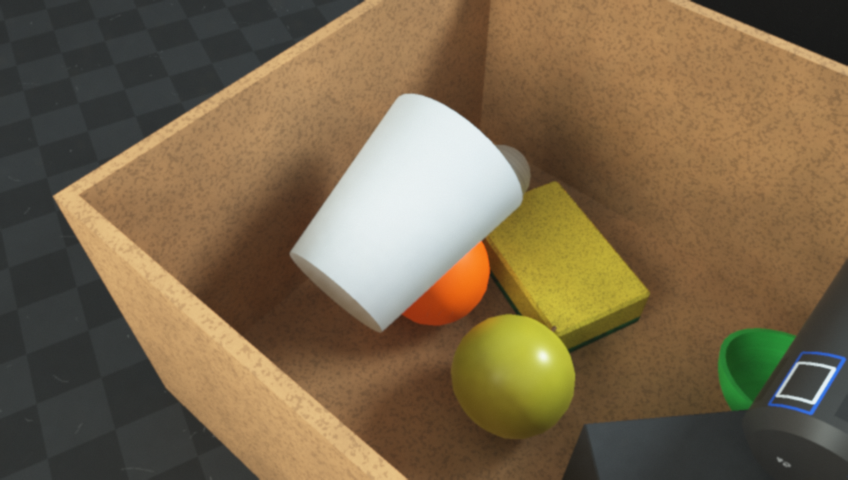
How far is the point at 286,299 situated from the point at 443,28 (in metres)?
0.198

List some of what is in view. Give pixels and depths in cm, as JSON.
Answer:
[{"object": "sponge", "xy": [563, 270], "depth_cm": 44.5}]

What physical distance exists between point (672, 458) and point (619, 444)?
2.3 centimetres

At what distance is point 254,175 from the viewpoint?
0.382 m

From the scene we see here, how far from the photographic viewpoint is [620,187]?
49.8 centimetres

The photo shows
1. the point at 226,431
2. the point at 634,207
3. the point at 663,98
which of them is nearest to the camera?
the point at 226,431

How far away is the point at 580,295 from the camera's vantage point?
0.434 m

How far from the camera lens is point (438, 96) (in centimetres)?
48.7

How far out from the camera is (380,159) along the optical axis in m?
0.351

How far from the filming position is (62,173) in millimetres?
544

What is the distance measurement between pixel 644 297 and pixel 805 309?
0.356ft

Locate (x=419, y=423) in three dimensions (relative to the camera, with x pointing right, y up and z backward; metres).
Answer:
(-0.003, -0.105, -0.416)

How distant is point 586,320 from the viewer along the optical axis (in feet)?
1.388

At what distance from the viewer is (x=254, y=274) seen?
42.9 centimetres

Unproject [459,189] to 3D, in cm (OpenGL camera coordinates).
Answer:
(1.7, 2.4, -34.6)

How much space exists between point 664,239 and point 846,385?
237 millimetres

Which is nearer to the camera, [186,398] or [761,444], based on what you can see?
[761,444]

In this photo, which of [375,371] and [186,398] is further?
[375,371]
